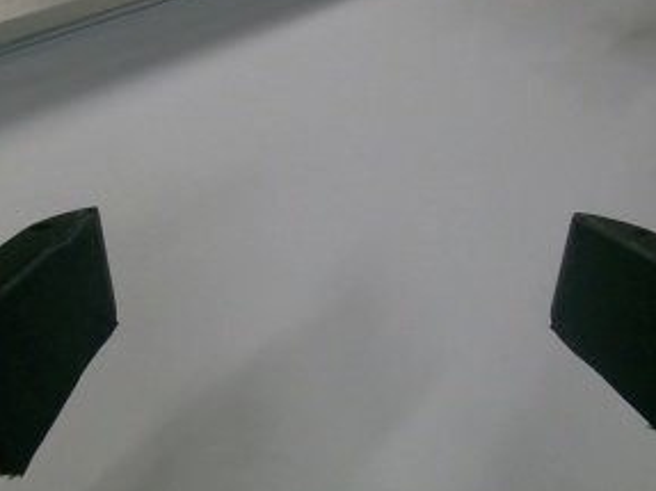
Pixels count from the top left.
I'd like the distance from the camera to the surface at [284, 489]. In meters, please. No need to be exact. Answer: 0.13
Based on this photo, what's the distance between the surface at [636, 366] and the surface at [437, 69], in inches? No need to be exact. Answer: 9
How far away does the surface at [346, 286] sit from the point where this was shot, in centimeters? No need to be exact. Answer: 17
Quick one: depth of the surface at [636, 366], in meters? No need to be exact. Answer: 0.08
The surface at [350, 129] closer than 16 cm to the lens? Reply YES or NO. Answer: NO
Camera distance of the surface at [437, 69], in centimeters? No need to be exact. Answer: 26
